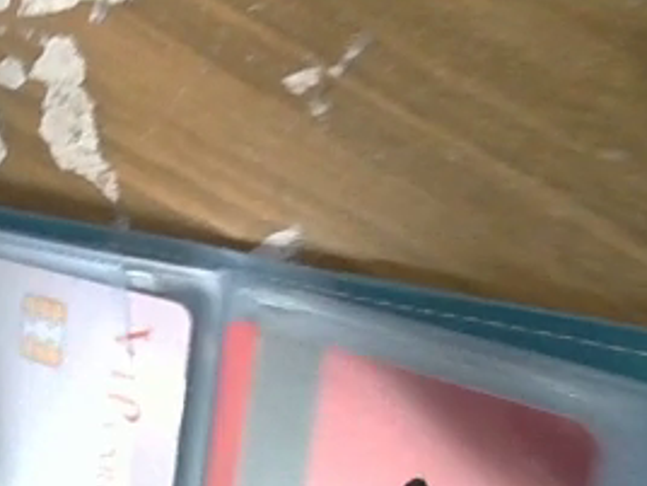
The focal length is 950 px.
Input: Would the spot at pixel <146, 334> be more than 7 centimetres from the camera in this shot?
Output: yep
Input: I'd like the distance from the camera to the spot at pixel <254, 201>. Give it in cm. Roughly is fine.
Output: 15 centimetres.
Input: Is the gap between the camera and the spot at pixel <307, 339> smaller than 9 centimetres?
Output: nope
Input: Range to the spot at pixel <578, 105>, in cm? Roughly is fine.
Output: Around 13 centimetres.
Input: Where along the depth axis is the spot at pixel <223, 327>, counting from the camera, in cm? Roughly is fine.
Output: 14 centimetres or so.
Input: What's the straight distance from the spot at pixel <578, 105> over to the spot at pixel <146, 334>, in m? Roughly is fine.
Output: Somewhere around 0.07 metres.
